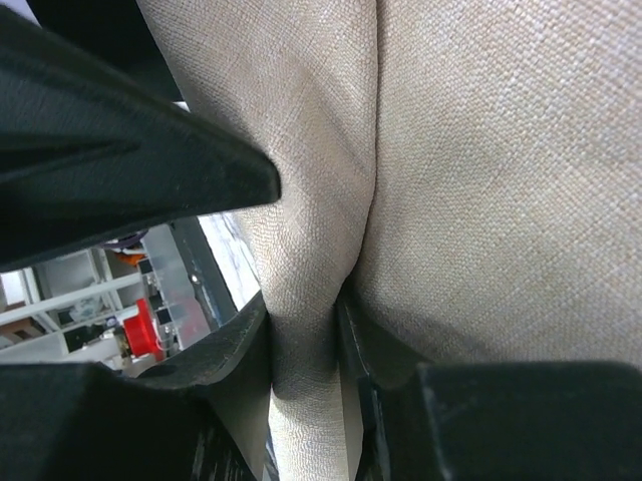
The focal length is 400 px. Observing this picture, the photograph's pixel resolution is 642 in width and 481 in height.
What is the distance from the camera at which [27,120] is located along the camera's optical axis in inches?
3.12

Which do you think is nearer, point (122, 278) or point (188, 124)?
point (188, 124)

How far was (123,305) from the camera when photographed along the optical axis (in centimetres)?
199.5

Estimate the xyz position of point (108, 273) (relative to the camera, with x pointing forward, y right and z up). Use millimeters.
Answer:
(1950, -1072, -152)

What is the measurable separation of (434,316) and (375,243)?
2.9cm

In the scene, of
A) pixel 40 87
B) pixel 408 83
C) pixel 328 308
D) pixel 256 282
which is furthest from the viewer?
pixel 256 282

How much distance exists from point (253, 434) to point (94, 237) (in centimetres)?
6.3

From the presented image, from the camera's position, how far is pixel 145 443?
1.84 inches

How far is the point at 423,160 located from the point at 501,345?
4.9 cm

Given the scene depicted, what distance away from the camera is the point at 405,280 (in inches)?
4.69

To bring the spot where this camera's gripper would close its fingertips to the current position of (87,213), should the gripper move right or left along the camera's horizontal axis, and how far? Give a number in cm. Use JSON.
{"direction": "left", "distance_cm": 5.5}

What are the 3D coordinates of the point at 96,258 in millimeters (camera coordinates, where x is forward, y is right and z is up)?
(1971, -1145, -78)

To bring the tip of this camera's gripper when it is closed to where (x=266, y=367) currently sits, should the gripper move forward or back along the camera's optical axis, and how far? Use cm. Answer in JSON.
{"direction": "back", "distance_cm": 3.8}

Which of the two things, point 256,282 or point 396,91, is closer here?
point 396,91

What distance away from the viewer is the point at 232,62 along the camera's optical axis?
98 mm

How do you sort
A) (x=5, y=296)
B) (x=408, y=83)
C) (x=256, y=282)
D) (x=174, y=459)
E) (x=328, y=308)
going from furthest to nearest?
(x=5, y=296) → (x=256, y=282) → (x=328, y=308) → (x=408, y=83) → (x=174, y=459)

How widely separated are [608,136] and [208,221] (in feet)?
0.931

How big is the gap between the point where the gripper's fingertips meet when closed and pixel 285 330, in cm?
3.4

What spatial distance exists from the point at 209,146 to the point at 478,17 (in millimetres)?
62

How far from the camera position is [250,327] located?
0.101 metres

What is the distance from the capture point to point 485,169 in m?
0.084

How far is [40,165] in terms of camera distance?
3.32 inches

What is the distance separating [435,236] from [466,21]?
0.050m

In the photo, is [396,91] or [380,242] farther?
[380,242]

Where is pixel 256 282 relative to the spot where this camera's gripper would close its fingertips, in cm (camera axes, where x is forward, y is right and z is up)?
(10.0, -3.6, -0.5)

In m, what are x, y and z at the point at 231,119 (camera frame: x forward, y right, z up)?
(0.102, -0.024, 0.032)

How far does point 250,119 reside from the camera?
10.0 centimetres
